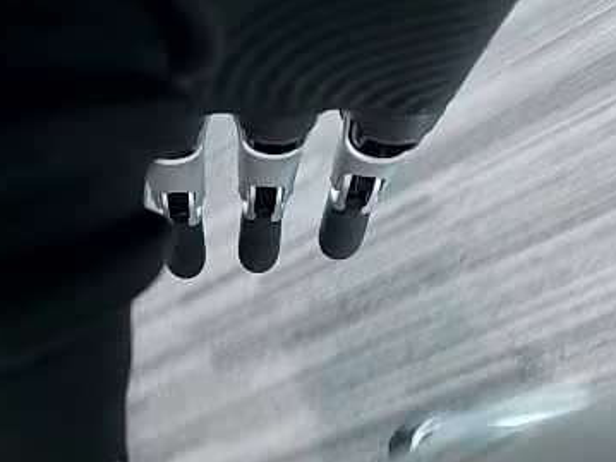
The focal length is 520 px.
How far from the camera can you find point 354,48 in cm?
6.9

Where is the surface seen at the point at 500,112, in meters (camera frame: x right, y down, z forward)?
(0.199, -0.122, 0.609)

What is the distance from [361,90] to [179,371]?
621mm

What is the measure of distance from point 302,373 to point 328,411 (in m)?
0.051

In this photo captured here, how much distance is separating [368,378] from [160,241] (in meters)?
0.543

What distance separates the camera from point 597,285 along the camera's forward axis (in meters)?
0.544

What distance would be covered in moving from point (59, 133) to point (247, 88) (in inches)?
1.13

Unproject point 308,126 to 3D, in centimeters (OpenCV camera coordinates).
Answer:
(-0.1, -2.4, 12.6)

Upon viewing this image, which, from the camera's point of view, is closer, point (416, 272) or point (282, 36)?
point (282, 36)

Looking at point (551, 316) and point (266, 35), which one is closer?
point (266, 35)

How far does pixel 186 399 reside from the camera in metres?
0.628

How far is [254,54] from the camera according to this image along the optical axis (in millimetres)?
64

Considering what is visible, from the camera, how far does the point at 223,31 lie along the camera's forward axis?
0.058m

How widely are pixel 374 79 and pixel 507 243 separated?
0.534 metres

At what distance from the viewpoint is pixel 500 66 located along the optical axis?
0.622m

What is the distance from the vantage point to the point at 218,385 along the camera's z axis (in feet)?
2.031

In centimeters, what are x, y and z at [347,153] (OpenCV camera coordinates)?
(0.9, -2.0, 14.1)

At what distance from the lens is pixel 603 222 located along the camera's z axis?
0.558 m

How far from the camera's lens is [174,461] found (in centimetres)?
61.4

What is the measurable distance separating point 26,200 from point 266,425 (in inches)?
23.30
